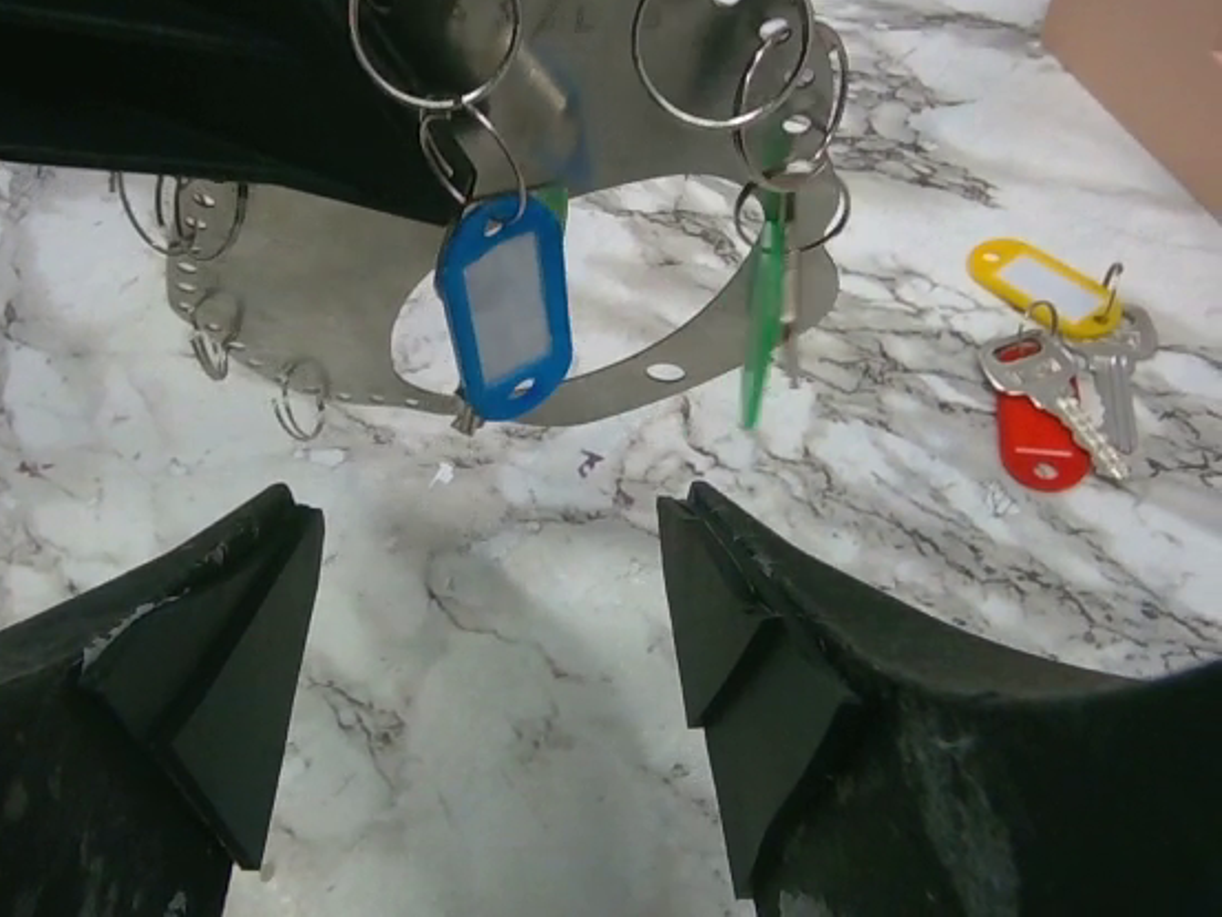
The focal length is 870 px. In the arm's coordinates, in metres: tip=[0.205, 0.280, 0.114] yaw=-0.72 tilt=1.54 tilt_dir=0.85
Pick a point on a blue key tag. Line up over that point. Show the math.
Blue key tag: at (502, 286)
Where the gripper would land: (569, 702)
Gap right in the picture: about 0.008 m, ignoring height (the point only appears left of the landing spot because of the viewpoint)
Gap up in the picture: about 0.019 m
Picture right, in the arm's axes = (cos(yaw), sin(yaw)) = (cos(-0.72), sin(-0.72)) = (0.752, -0.659)
Picture up, in the arm's axes = (-sin(yaw), cos(yaw)) = (0.659, 0.752)
Move = gap right * picture right + gap up * picture up = 0.008 * (0.752, -0.659) + 0.019 * (0.659, 0.752) = (0.019, 0.009) m
New position = tip + move = (0.205, 0.280) + (0.019, 0.009) = (0.224, 0.289) m
Distance to move = sqrt(0.019^2 + 0.009^2) = 0.021 m
Lined up already (within 0.02 m)? 0.021 >= 0.02, so no
